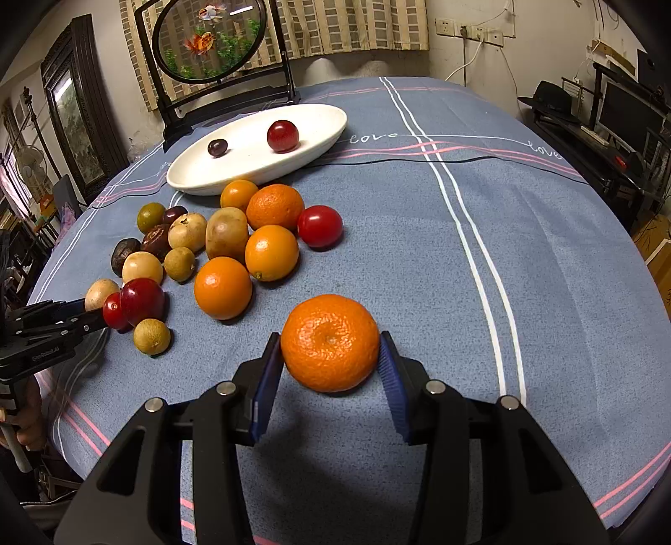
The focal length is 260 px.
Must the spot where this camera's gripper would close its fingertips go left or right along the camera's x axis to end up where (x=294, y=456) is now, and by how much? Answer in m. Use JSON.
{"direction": "left", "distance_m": 0.019}

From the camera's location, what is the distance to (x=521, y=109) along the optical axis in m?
0.843

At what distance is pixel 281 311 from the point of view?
6.10 inches

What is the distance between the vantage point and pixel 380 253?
174 mm

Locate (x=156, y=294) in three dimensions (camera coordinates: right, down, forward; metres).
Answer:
(-0.125, 0.015, 0.152)

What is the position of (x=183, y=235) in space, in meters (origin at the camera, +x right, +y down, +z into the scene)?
(-0.126, -0.032, 0.190)

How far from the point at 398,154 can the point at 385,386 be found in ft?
0.783

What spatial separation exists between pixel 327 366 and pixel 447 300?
0.273ft

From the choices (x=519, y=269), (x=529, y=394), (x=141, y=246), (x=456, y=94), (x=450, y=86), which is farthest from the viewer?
(x=450, y=86)

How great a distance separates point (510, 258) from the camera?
0.492ft

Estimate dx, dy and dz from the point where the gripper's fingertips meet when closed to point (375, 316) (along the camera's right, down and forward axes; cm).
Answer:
(2.3, -1.2, 1.4)

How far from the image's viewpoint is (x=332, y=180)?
23.9 cm

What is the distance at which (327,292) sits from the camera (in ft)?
0.523

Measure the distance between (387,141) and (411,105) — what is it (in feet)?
0.568

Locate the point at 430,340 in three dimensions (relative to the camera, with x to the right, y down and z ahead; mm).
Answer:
(52, 35, 127)

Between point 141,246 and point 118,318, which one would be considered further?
point 141,246

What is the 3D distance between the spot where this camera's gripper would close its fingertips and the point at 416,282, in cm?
6.4

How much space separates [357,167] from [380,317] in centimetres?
17.0

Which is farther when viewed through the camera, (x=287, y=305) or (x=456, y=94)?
(x=456, y=94)

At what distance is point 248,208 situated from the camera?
183 mm

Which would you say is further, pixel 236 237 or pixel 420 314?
pixel 236 237

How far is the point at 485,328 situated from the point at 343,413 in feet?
0.290

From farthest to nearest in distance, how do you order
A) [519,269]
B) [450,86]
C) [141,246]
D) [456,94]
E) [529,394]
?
[450,86] > [456,94] > [141,246] > [519,269] > [529,394]

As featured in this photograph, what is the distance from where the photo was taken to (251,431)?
0.199 ft

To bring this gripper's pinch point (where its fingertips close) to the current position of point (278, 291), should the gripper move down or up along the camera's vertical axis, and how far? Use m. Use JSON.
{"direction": "up", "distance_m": 0.024}

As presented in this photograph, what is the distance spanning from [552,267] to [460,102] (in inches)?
15.67

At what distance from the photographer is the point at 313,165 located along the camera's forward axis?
266 mm
